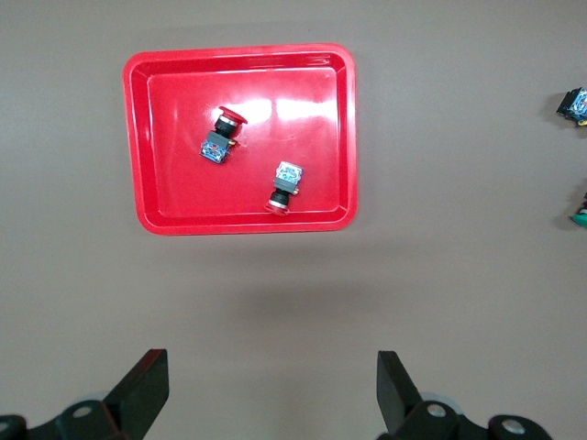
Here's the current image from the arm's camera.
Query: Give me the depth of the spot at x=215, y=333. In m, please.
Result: Around 0.595 metres.
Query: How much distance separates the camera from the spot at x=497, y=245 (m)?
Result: Around 0.558 metres.
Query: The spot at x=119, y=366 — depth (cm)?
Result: Around 60.9 centimetres.
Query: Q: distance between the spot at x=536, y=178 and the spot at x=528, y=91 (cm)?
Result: Around 13.0 centimetres.
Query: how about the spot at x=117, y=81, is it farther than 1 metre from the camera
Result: No.
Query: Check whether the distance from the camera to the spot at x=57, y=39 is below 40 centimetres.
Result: No.
